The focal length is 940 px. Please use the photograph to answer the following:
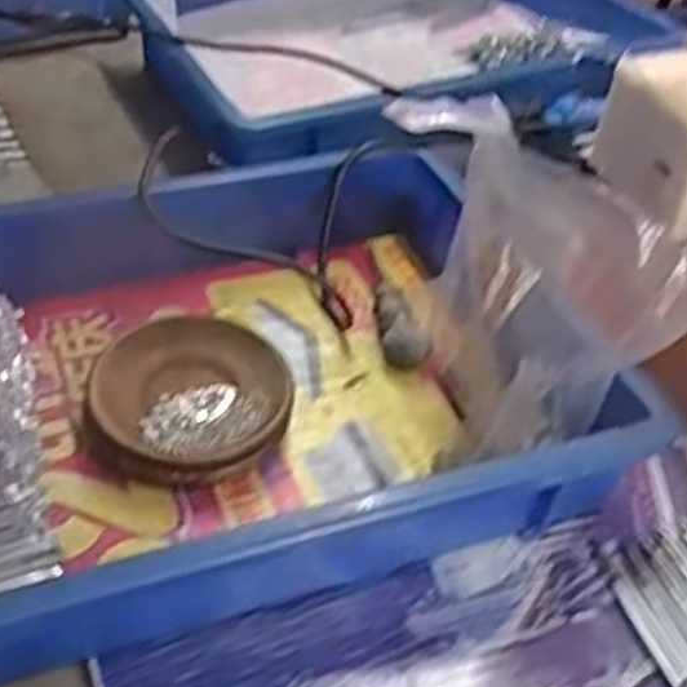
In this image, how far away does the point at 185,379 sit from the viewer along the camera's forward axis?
0.545m

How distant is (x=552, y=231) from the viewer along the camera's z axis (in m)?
0.512

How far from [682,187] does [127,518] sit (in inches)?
13.76

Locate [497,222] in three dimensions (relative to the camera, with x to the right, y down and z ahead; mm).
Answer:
(87, -69, 541)

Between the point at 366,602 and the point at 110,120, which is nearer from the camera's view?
the point at 366,602

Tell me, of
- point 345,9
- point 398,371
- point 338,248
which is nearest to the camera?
point 398,371

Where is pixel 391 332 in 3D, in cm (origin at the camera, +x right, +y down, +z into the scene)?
(2.9, -0.8, 59.5)

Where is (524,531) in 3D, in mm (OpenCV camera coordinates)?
(94, 98, 521)

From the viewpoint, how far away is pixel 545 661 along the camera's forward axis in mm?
476

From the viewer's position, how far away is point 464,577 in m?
0.503

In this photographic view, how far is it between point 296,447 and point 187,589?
0.466ft

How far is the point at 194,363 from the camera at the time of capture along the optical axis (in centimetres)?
55.1

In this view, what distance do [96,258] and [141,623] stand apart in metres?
0.266

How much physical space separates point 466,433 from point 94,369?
0.217 m

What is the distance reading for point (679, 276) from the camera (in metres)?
0.473

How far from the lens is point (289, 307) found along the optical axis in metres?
0.620

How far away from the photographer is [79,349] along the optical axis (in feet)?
1.904

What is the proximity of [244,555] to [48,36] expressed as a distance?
0.614 m

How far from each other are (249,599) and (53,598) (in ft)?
0.358

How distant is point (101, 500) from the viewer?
49.9 centimetres

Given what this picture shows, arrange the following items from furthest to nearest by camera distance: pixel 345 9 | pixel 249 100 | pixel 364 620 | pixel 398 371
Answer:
pixel 345 9 → pixel 249 100 → pixel 398 371 → pixel 364 620

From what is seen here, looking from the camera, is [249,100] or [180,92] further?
[249,100]

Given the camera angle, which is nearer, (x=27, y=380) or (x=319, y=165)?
(x=27, y=380)
